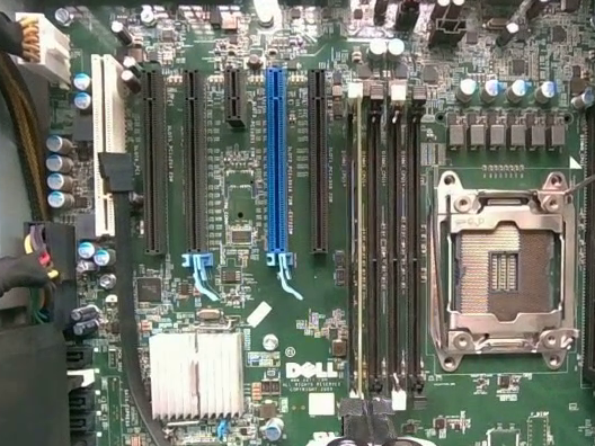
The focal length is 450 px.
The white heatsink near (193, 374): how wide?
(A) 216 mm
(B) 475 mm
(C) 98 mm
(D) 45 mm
D
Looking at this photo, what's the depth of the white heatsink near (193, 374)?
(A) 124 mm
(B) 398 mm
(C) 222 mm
C
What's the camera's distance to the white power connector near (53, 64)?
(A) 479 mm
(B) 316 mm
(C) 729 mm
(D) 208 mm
D
